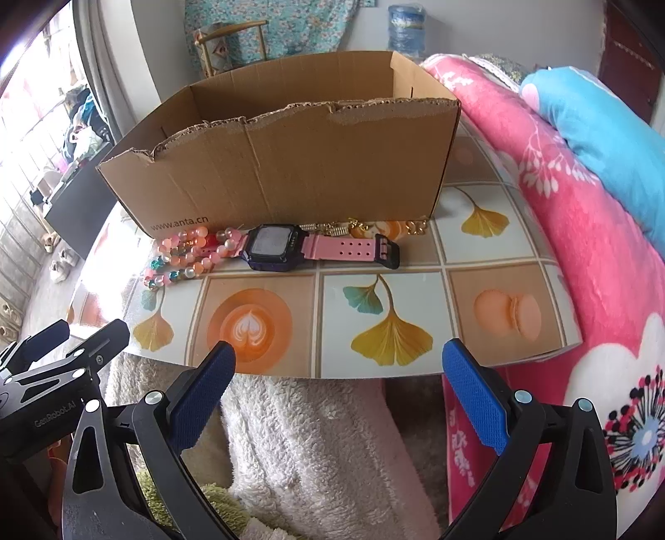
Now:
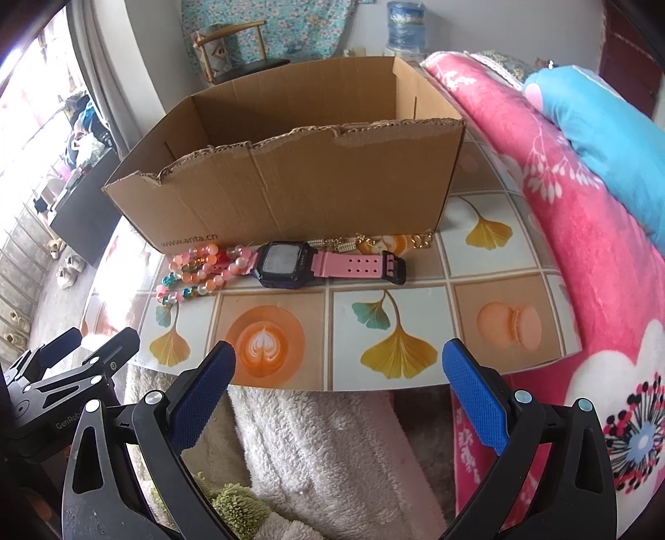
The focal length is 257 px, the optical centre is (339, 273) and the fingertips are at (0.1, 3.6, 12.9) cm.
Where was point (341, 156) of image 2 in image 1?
[335, 134]
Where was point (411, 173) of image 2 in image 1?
[405, 153]
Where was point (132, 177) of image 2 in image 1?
[126, 154]
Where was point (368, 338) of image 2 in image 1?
[360, 323]
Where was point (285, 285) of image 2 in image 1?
[274, 267]
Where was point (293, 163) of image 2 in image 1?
[286, 140]
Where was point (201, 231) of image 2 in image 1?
[191, 213]
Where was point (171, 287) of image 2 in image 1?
[158, 271]
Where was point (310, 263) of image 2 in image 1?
[301, 246]
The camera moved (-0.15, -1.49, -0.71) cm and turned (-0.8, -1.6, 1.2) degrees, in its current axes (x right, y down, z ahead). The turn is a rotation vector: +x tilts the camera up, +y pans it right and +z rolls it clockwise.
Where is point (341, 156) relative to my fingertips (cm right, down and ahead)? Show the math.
In image 1: (335, 134)
Lens distortion: too large to triangulate
Depth by eye: about 14.4 cm
Right of the camera: about 0.1 cm
Down from the camera: about -7.1 cm
From the fingertips = (right, down, depth) - fingertips = (0.1, -7.1, 14.4) - (0.1, 3.6, 12.9) = (0.0, -10.7, 1.5) cm
Is that point where the fingertips would close? no
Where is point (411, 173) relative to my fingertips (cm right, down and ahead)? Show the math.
In image 1: (405, 153)
Lens distortion: too large to triangulate
Depth by eye: about 15.5 cm
Right of the camera: about 4.7 cm
Down from the camera: about -6.6 cm
From the fingertips = (right, down, depth) - fingertips = (4.7, -6.6, 15.5) - (0.1, 3.6, 12.9) = (4.6, -10.2, 2.6) cm
Is that point where the fingertips would close? no
